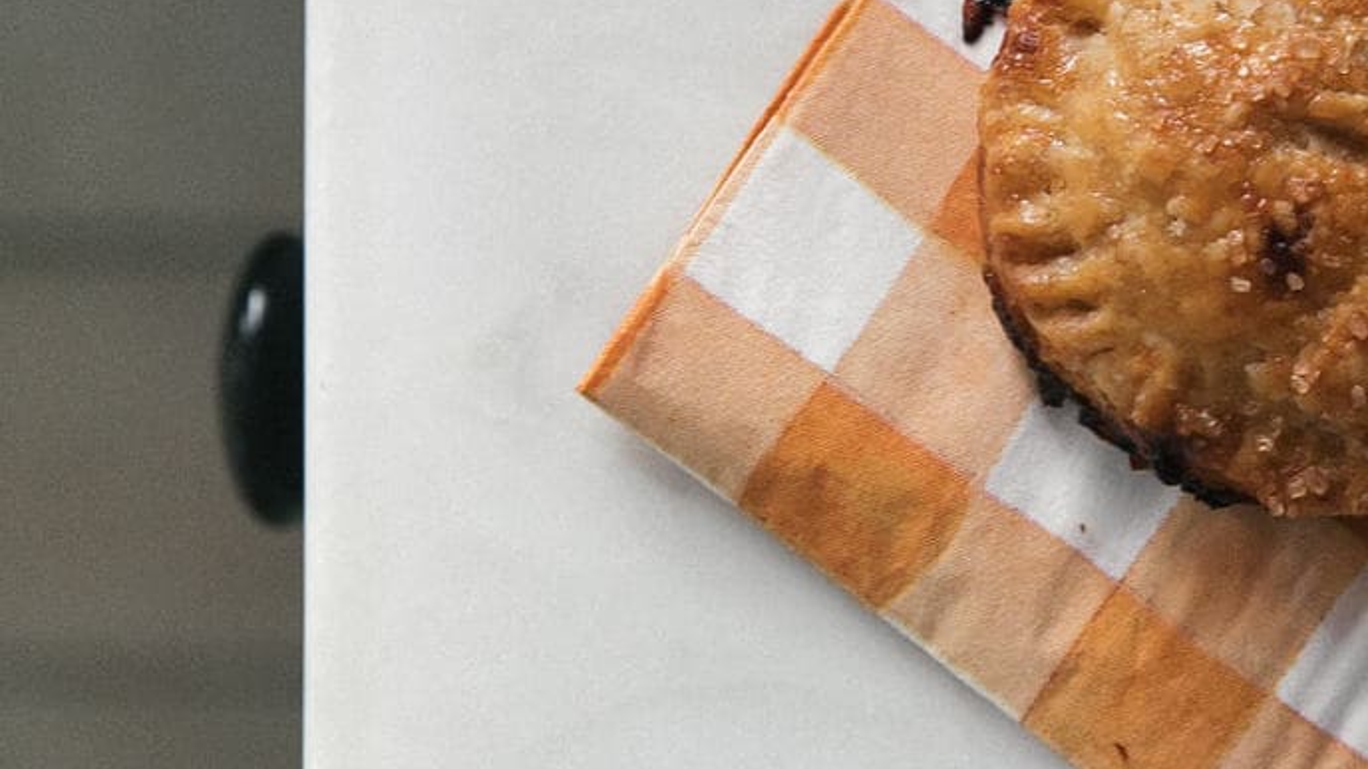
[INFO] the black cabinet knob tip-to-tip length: 3 cm.
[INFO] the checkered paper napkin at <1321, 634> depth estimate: 46 cm.
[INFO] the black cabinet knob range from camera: 50 cm.
